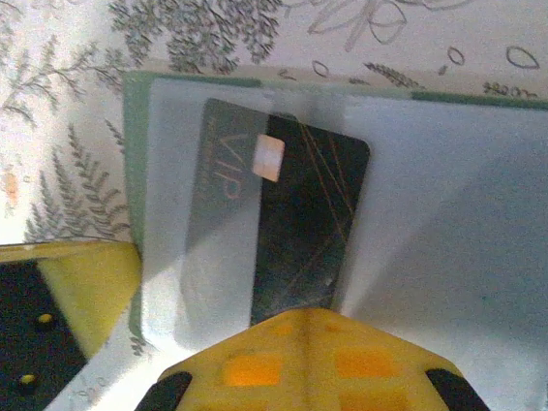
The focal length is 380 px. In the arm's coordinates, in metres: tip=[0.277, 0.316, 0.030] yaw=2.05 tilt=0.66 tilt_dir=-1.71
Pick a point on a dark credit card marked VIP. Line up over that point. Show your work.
Dark credit card marked VIP: at (300, 234)
Spot straight below the gripper: (338, 306)
Error right in the image ≈ -0.005 m
Error up in the image ≈ 0.022 m
Image right, in the arm's axes = (cos(yaw), sin(yaw)) = (cos(2.05), sin(2.05)) = (-0.461, 0.887)
Image up, in the arm's axes = (-sin(yaw), cos(yaw)) = (-0.887, -0.461)
Move = error right × image right + error up × image up = -0.005 × (-0.461, 0.887) + 0.022 × (-0.887, -0.461) = (-0.017, -0.015) m
Target = tip + move = (0.277, 0.316) + (-0.017, -0.015) = (0.260, 0.301) m
Length of the move = √((-0.017)² + (-0.015)²) = 0.023 m
Lined up before the move (within 0.02 m)? 0.023 ≥ 0.02, so no
